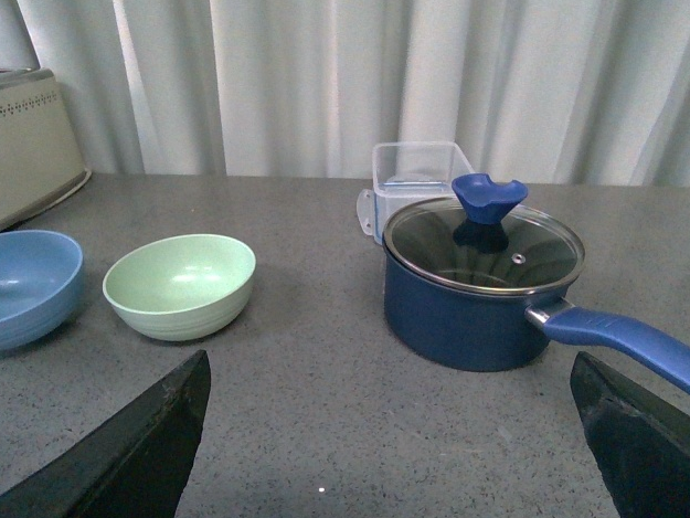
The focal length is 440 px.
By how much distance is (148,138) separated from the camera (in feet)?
2.504

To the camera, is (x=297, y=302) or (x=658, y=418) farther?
(x=297, y=302)

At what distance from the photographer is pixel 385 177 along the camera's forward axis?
754mm

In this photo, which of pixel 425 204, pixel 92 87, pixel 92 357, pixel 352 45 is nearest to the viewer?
pixel 92 357

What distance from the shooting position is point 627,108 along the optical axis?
0.711 m

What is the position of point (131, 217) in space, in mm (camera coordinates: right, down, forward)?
(-311, -61, 640)

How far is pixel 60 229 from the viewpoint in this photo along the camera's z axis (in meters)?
0.608

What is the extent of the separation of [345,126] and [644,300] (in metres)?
0.494

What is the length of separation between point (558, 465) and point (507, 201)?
7.62 inches

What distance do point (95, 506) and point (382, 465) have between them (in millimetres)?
263

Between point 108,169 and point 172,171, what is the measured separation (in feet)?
0.401

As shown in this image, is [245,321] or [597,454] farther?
[245,321]

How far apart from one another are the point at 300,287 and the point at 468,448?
0.245m

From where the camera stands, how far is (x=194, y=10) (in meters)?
0.678

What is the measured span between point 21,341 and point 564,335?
43.0cm

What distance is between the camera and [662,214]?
648 mm

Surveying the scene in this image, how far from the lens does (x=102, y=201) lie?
2.269 ft

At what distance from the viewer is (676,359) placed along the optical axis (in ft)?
0.804

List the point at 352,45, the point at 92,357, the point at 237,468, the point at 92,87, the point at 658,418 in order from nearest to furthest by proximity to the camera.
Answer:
the point at 658,418, the point at 237,468, the point at 92,357, the point at 352,45, the point at 92,87

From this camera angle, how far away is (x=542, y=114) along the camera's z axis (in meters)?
0.701

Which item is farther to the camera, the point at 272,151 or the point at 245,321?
the point at 272,151

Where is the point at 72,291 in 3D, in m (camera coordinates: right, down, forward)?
(-0.240, 0.028, 0.383)

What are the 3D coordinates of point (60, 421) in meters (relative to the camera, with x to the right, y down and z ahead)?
(-0.214, 0.122, 0.327)
